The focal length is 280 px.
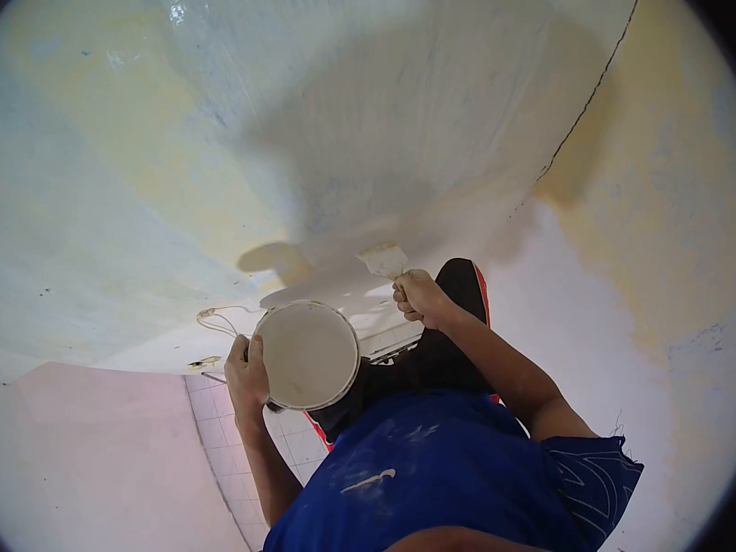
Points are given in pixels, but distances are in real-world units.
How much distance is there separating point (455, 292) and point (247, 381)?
547 mm

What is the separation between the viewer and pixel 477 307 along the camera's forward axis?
0.650 meters

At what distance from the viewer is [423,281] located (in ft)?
1.444

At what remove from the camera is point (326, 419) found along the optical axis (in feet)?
1.702

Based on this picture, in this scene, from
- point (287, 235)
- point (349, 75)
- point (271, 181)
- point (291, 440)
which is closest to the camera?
point (349, 75)

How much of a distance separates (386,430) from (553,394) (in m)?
0.255

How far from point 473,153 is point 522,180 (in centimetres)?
26.9

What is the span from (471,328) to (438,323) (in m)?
0.053

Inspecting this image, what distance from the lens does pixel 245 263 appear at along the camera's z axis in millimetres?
495

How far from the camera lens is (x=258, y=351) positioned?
407 millimetres

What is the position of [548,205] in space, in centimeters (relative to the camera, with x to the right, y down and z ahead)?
(49.7, -19.0, 64.1)

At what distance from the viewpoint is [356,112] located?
27.9 cm

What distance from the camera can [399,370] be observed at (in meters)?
0.599

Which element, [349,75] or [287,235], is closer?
[349,75]

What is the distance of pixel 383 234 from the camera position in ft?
1.954

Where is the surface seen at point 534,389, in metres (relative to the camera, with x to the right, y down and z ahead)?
(0.244, 0.163, 0.335)

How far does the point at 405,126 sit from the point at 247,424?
0.469 meters

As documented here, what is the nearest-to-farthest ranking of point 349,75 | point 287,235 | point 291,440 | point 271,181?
point 349,75 → point 271,181 → point 287,235 → point 291,440

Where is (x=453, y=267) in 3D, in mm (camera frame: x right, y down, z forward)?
(235, -23, 753)

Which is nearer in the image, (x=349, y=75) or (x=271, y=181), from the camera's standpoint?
(x=349, y=75)

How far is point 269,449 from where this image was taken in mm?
359

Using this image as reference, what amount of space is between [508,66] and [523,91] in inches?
2.75
